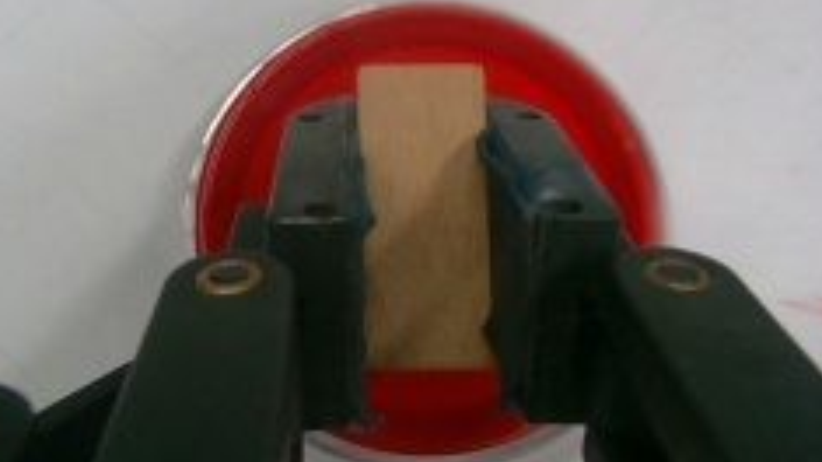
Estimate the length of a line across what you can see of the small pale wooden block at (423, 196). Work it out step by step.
Physical span ~ 3.9 cm
Endpoints: (420, 68), (428, 369)
Span in the image = sqrt((428 - 420)**2 + (369 - 68)**2) = 301 px
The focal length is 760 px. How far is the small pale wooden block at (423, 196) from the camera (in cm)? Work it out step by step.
Distance from the camera = focal length * physical span / span in the image = 760 * 3.9 / 301 = 9.8 cm
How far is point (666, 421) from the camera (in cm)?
6.6
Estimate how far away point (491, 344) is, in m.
0.098
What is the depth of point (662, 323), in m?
0.071
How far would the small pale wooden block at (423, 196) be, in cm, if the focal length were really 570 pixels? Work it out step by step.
Distance from the camera = focal length * physical span / span in the image = 570 * 3.9 / 301 = 7.4 cm
